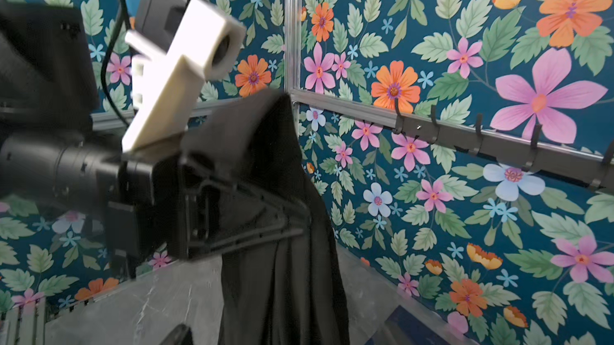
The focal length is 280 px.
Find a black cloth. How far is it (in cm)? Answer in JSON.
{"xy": [282, 341], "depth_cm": 17.4}
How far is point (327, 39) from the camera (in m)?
0.73
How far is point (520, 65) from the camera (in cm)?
43.7
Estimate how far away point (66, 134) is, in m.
0.18
